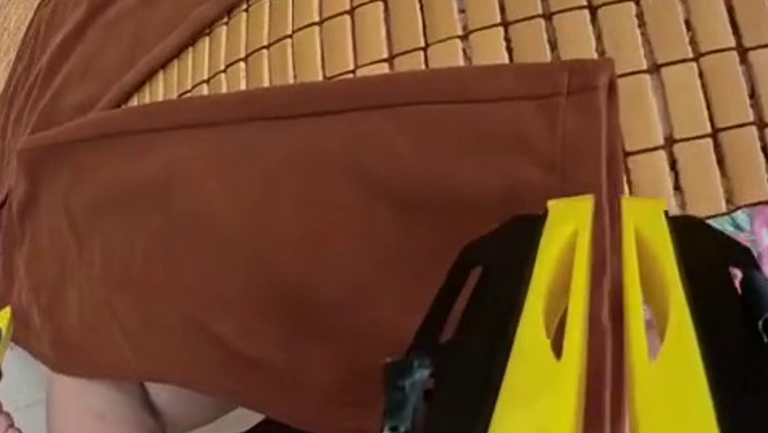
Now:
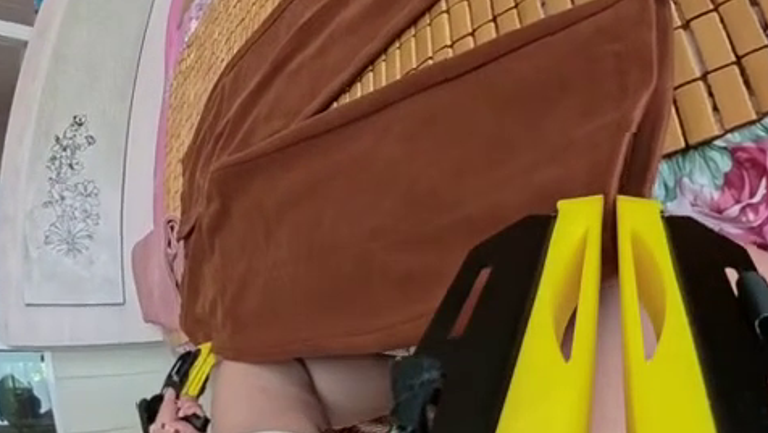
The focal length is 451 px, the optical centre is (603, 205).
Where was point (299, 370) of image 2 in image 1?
[134, 390]
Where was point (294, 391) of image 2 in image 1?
[134, 417]
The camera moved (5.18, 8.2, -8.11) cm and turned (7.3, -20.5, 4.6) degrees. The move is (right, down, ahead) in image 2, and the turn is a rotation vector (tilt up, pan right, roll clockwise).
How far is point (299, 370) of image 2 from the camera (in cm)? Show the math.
Same point in image 1: (134, 390)
Lens distortion: too large to triangulate
Depth by eye ≈ 68.8 cm
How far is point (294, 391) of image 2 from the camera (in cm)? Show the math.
Same point in image 1: (134, 417)
Lens distortion: too large to triangulate
Depth by eye ≈ 60.6 cm
